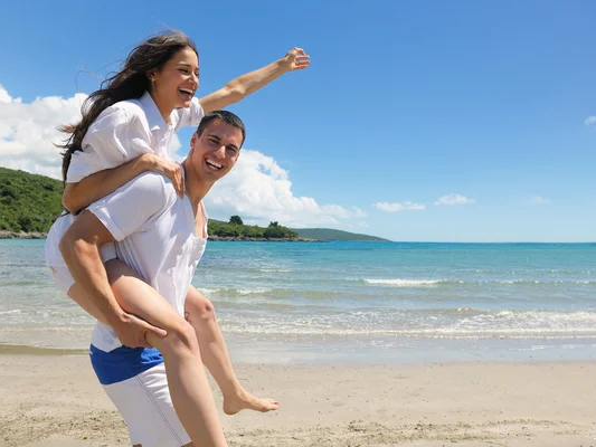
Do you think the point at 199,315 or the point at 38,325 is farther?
the point at 38,325

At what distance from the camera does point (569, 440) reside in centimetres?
424

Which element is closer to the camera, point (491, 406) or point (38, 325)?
point (491, 406)

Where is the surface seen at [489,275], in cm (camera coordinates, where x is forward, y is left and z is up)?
(2515, -985, -268)

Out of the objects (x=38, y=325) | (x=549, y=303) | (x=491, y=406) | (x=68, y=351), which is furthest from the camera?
(x=549, y=303)

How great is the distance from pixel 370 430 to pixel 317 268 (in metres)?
23.3

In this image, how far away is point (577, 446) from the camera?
408 centimetres

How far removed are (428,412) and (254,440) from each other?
1.90 meters

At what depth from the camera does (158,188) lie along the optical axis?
1834mm

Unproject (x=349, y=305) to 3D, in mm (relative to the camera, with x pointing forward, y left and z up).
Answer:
(13467, -1418, -2267)

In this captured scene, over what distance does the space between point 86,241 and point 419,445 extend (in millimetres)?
3442

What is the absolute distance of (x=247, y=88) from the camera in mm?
3079

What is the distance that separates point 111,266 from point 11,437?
3.47 m

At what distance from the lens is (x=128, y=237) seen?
1871mm

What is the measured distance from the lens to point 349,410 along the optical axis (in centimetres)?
511

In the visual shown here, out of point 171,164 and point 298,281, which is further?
point 298,281

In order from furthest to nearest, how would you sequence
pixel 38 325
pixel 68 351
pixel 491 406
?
pixel 38 325, pixel 68 351, pixel 491 406

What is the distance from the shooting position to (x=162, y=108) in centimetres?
223

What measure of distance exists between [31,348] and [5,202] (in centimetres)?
8190

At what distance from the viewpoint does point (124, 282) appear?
1.80 m

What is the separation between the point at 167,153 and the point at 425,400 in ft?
14.4

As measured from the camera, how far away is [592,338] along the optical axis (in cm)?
930

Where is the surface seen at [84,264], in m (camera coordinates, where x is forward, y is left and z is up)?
(1.72, 0.75, -0.14)
